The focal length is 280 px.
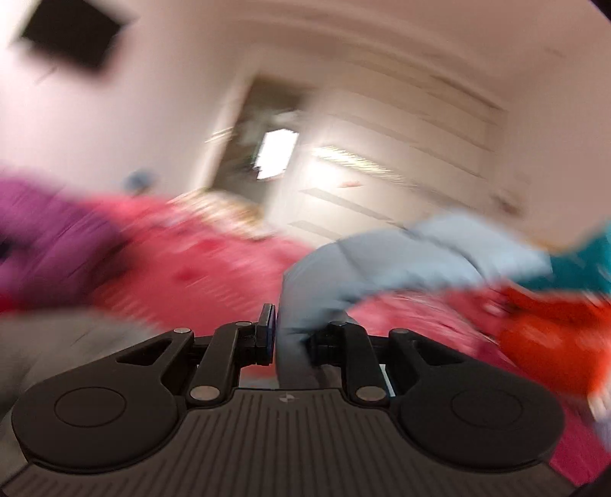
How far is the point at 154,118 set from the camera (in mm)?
1841

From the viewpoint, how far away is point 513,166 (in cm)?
167.0

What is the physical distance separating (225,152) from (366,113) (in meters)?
1.480

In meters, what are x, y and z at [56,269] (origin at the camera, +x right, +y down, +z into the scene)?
(-0.258, 0.027, 0.221)

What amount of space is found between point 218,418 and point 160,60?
2259 millimetres

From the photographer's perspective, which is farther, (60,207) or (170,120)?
(170,120)

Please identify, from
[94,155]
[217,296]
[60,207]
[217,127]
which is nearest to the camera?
[60,207]

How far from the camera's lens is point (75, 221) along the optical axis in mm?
257

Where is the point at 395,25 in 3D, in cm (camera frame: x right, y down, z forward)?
(82.8, -183.4, 174.2)

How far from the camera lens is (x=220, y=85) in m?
2.485

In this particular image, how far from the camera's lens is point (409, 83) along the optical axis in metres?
2.034

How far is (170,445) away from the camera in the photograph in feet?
0.125

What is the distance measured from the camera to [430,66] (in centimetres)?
197.2

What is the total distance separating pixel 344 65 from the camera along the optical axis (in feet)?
6.879

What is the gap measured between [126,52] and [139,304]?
6.027 feet

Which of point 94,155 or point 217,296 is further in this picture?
point 94,155

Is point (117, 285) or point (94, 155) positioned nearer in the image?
point (117, 285)

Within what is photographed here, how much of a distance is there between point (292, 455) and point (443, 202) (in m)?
2.454

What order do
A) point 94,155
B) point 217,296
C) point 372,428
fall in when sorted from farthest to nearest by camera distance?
point 94,155 > point 217,296 > point 372,428

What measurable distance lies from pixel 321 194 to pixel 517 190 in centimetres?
156.4

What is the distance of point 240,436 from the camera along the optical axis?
43 mm

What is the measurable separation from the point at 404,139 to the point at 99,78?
2274mm

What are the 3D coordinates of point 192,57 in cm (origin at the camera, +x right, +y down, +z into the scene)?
(-86.8, -154.6, 186.5)
